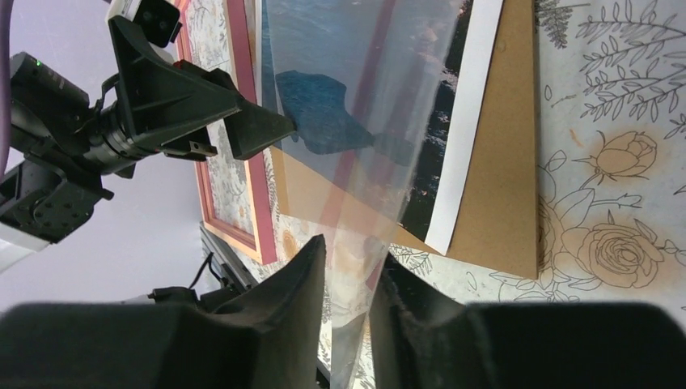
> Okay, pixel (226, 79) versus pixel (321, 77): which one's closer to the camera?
pixel (321, 77)
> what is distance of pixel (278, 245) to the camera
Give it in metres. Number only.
0.445
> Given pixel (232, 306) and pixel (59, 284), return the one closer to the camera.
pixel (232, 306)
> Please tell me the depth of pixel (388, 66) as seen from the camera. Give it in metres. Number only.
0.222
